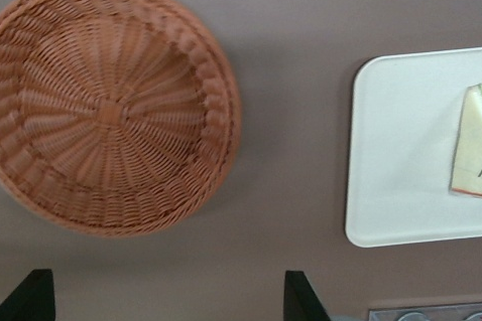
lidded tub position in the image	Lidded tub not visible
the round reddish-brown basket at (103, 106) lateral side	Left
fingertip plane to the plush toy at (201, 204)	No plush toy visible
